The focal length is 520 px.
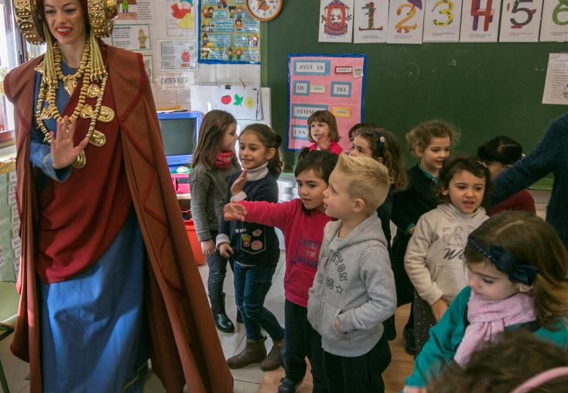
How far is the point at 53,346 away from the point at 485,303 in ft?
5.29

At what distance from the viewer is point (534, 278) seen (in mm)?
1168

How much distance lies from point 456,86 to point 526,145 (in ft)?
2.03

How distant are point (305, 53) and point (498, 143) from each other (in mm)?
1672

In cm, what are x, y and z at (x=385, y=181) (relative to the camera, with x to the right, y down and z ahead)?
(33, -5, 170)

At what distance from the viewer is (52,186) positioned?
1940mm

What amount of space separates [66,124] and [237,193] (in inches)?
29.8

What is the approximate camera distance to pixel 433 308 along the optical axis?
1.91 metres

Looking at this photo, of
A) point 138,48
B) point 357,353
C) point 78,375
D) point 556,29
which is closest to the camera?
point 357,353

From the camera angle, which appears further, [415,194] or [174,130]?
[174,130]

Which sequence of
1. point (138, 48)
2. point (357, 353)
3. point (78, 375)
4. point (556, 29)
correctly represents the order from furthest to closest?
point (138, 48) → point (556, 29) → point (78, 375) → point (357, 353)

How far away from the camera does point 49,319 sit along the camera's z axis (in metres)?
1.99

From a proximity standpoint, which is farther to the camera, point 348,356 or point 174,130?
point 174,130

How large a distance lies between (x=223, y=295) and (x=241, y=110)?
63.7 inches

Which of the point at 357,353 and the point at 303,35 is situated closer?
the point at 357,353

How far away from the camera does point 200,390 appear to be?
2.10m

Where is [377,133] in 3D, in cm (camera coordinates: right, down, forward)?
(48, -32, 266)

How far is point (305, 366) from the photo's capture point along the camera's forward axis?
2.27m

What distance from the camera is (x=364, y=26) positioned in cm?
357

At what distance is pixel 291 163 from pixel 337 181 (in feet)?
7.59

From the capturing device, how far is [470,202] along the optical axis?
1.93 meters

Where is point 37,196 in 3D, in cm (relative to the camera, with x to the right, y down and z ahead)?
(-92, 0, 196)

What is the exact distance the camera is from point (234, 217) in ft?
6.50
